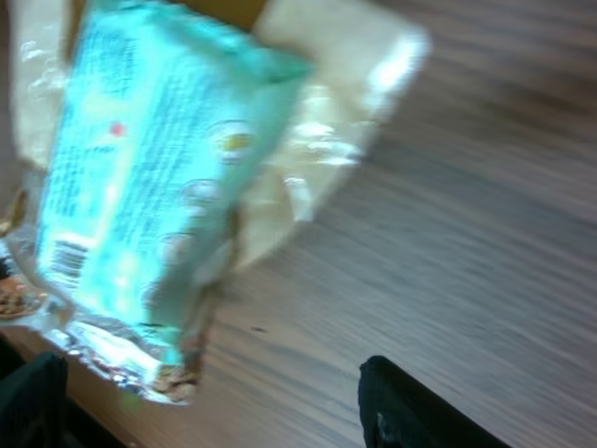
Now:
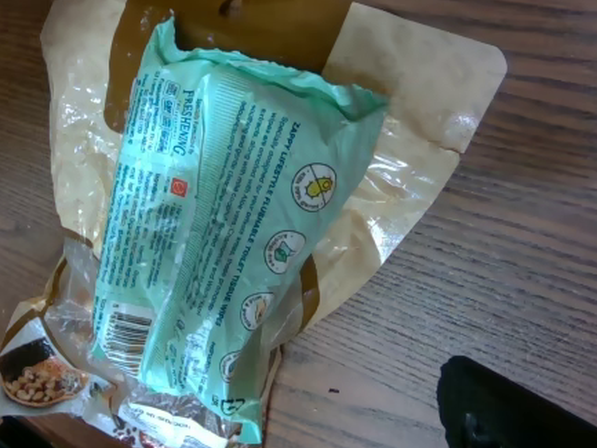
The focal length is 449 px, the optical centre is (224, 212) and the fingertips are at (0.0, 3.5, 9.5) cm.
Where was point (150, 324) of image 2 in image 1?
[87, 251]
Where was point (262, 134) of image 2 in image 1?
[189, 87]
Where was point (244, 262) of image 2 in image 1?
[167, 204]
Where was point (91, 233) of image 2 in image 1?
[48, 164]
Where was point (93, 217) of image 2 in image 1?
[49, 149]
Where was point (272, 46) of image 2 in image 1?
[214, 2]
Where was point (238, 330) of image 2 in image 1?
[155, 263]
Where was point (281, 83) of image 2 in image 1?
[212, 40]
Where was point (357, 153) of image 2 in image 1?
[276, 114]
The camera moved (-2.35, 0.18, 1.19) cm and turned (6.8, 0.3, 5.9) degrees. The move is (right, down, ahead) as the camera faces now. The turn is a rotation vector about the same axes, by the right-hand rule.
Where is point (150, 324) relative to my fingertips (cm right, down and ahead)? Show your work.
Match in image 1: (87, 251)
Lens distortion: small
Corrected for the turn = (87, 251) rotated by (-6.8, -0.3, -5.9) degrees = (89, 320)
Disparity in x = 89 - 150 = -61 px
Pixels from centre = 89 - 224 = -135 px
Depth = (focal length · move right - pixels from centre · move ahead) / disparity = (449 · (-2.35) - (-135) · 1.19) / (-61) = (-1055.15 - (-160.65)) / (-61) = -894.5 / (-61) = 14.7 cm
Right of the camera = (x - centre x) · depth / focal length = (150 - 224) · 14.7 / 449 = -2.4 cm
Down from the camera = (y - centre y) · depth / focal length = (324 - 212) · 14.7 / 449 = 3.7 cm
From the fingertips = (right, down, depth) - fingertips = (-2.4, 3.7, 14.7) - (0.0, 3.5, 9.5) = (-2.4, 0.2, 5.2) cm
Between the fingers? no
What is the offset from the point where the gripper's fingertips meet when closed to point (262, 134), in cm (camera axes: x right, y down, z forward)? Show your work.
Match in image 1: (189, 87)
Lens distortion: small
Corrected for the turn = (189, 87) rotated by (-6.8, -0.3, -5.9) degrees = (178, 147)
Disparity in x = 178 - 262 = -84 px
Pixels from centre = 178 - 224 = -46 px
Depth = (focal length · move right - pixels from centre · move ahead) / disparity = (449 · (-2.35) - (-46) · 1.19) / (-84) = (-1055.15 - (-54.74)) / (-84) = -1000.41 / (-84) = 11.9 cm
Right of the camera = (x - centre x) · depth / focal length = (262 - 224) · 11.9 / 449 = 1.0 cm
Down from the camera = (y - centre y) · depth / focal length = (134 - 212) · 11.9 / 449 = -2.1 cm
From the fingertips = (right, down, depth) - fingertips = (1.0, -2.1, 11.9) - (0.0, 3.5, 9.5) = (1.0, -5.6, 2.4) cm
Between the fingers? no
